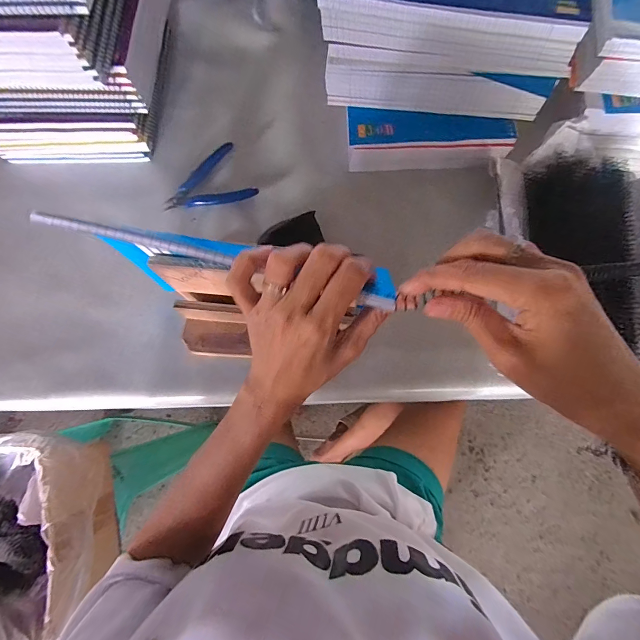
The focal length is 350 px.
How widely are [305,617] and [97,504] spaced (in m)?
0.473

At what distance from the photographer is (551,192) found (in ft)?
1.434

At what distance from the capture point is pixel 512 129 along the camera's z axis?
1.338 ft

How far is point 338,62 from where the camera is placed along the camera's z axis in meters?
0.379

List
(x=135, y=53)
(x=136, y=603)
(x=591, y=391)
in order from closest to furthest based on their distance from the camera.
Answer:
(x=591, y=391) < (x=136, y=603) < (x=135, y=53)

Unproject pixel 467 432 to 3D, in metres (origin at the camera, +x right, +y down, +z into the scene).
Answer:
(0.486, 0.372, 1.151)

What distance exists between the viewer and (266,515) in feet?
1.200

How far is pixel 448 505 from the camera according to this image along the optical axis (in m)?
1.077

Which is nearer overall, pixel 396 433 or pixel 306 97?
pixel 306 97

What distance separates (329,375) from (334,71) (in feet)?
1.135

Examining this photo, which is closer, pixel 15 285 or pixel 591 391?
pixel 591 391

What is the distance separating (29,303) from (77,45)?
290mm

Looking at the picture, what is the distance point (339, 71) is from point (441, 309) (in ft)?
1.066

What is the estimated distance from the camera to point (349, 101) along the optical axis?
418 millimetres

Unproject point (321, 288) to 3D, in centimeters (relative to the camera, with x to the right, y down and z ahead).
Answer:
(0.1, -2.0, 22.0)

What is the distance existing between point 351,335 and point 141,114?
1.361ft

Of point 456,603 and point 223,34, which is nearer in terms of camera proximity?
point 456,603

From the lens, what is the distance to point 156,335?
420 millimetres

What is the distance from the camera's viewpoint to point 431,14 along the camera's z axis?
1.098 ft

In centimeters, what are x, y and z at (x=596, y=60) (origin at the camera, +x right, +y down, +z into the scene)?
(30.7, -28.7, 38.3)

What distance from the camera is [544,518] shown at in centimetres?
107.2

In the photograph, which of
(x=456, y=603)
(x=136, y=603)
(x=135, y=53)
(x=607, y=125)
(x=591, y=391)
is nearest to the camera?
(x=591, y=391)

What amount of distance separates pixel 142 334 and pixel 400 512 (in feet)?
1.268
